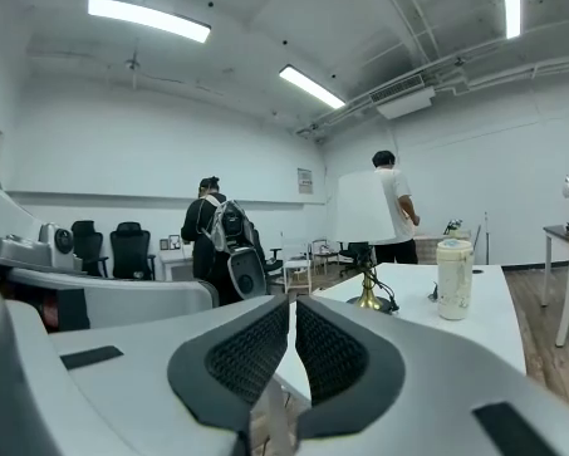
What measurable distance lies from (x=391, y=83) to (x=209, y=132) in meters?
2.812

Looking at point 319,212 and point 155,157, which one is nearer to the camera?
point 155,157

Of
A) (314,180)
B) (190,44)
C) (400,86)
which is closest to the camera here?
(190,44)

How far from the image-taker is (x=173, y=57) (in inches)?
64.16

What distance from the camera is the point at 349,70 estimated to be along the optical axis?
7.233 feet

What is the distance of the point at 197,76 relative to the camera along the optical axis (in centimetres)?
204.6

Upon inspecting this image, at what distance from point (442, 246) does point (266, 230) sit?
294.3 centimetres

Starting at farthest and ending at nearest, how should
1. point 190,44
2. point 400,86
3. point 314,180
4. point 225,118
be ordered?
point 314,180
point 225,118
point 400,86
point 190,44

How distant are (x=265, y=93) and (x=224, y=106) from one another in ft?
2.384

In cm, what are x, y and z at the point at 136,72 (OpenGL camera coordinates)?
(-186.7, 179.4, -150.5)

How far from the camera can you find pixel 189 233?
57.16 inches

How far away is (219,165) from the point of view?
2.698 meters

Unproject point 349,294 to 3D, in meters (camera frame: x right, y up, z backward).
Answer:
(0.241, -0.255, -0.687)

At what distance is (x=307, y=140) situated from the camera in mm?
3875

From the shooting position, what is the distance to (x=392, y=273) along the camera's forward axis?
2.841 ft

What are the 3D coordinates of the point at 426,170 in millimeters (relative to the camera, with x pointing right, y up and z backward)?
(2356, 887, -2569)

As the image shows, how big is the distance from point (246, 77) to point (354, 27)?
165.1 cm

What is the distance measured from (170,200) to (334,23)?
3.069m

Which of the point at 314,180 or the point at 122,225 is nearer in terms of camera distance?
the point at 122,225

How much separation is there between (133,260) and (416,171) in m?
4.264

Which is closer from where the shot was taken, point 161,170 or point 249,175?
point 161,170

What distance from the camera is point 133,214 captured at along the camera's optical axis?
6.690 feet

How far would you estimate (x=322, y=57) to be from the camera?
6.383 ft
